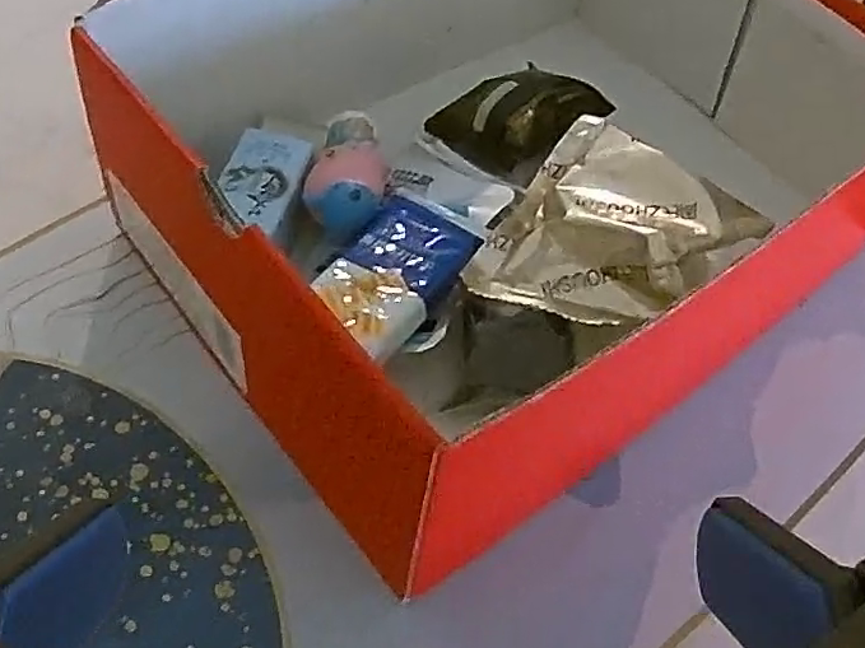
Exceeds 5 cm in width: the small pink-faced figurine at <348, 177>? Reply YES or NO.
NO.
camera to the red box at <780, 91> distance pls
41 cm.
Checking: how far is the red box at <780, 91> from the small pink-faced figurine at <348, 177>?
Straight line: 20 cm.
